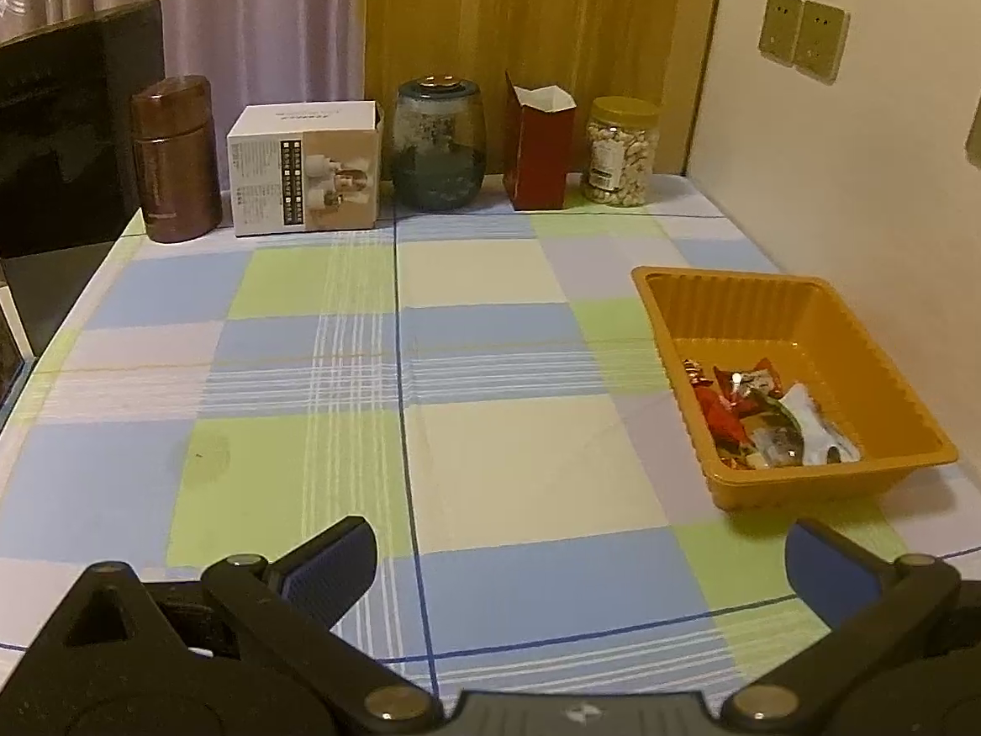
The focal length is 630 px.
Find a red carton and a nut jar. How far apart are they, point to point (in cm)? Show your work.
Red carton: at (540, 150), depth ≈ 75.2 cm
Nut jar: at (620, 154), depth ≈ 80.1 cm
Gap in the image plane ≈ 10.3 cm
Depth gap = 80.1 - 75.2 = 4.9 cm
Straight-line distance = √(gap in the image plane² + depth gap²) = √(10.3² + 4.9²) = 11.4 cm
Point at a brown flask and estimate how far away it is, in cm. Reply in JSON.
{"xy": [175, 158], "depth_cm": 60.2}
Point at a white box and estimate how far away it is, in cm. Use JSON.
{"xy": [305, 171], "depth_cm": 65.8}
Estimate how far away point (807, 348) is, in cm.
60.7
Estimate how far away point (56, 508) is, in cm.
33.9
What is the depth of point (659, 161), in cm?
95.5
